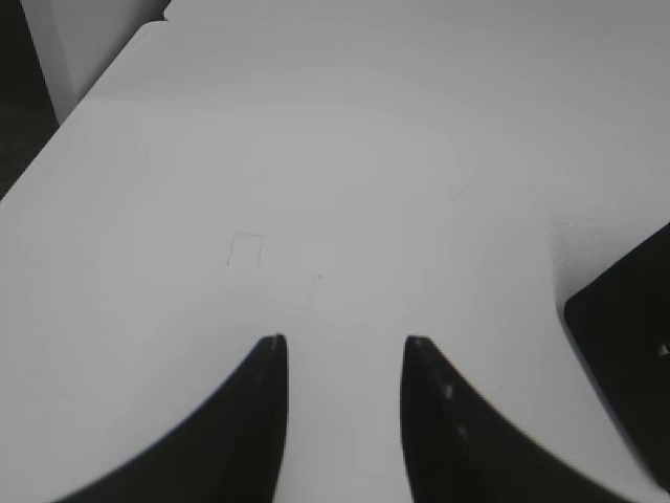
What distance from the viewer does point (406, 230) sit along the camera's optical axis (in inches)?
15.13

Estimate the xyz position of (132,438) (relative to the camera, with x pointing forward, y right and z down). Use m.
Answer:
(0.270, -0.107, 0.105)

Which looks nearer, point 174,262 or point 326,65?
point 174,262

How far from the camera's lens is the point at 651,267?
27.7 centimetres

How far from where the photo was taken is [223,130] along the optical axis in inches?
17.53

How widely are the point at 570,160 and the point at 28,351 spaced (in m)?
0.433

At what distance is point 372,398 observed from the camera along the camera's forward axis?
297 mm

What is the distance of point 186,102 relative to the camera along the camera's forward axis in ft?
1.536

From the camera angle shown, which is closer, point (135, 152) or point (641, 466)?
point (641, 466)

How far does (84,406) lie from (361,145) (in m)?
0.287

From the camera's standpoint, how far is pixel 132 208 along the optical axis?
0.377 metres

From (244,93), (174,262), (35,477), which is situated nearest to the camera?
(35,477)

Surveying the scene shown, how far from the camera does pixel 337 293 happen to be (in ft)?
1.123

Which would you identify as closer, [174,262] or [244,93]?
[174,262]

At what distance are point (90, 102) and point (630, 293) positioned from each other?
17.38 inches

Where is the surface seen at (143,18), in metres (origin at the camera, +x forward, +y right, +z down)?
(0.559, -0.210, -0.236)

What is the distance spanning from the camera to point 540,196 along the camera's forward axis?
1.379ft

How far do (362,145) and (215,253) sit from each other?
0.167 meters

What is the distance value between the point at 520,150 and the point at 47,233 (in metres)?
0.383

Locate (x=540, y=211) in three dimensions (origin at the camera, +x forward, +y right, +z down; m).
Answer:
(0.409, 0.160, -0.021)

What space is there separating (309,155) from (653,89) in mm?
387

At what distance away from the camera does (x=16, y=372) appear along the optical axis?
0.288 meters

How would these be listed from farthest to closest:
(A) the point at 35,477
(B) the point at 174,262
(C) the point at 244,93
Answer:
(C) the point at 244,93 → (B) the point at 174,262 → (A) the point at 35,477
